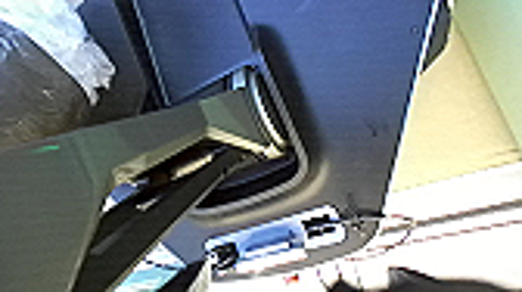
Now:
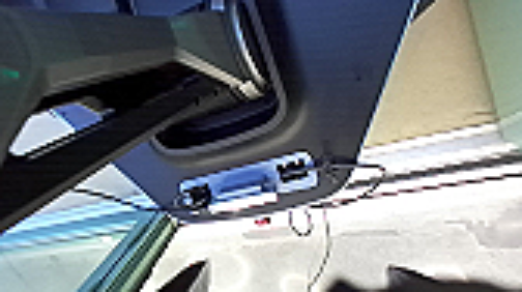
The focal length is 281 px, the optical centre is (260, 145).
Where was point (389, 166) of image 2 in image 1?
[416, 211]
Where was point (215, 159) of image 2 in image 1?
[240, 217]
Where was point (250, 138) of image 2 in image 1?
[273, 195]
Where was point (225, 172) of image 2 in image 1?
[250, 229]
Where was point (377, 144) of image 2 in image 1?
[404, 188]
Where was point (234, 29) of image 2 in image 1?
[255, 100]
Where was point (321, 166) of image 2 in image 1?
[347, 219]
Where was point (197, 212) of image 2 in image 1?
[225, 272]
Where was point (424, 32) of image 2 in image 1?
[433, 80]
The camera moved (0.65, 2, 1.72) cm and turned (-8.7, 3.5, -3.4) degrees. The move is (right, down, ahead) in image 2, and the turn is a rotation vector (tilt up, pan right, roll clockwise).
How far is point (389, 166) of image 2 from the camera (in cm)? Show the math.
In image 1: (416, 211)
Lens distortion: small
With the camera's turn undone = (416, 211) rotated by (8.7, -3.5, 3.4) degrees = (388, 174)
Parallax in y = 174 - 166 = 8 px, too small to triangulate
Depth ≈ 63.6 cm
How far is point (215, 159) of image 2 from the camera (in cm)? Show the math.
In image 1: (240, 217)
Lens distortion: small
With the camera's turn undone = (240, 217) rotated by (8.7, -3.5, 3.4) degrees = (220, 171)
Parallax in y = 171 - 159 = 12 px
Pixels from centre = 171 - 145 = 26 px
Depth = (focal length · move down - pixels from centre · move ahead) / parallax = (281 · 2 - 26 · 1.72) / 12 = (562 - 44.72) / 12 = 517.28 / 12 = 43.1 cm
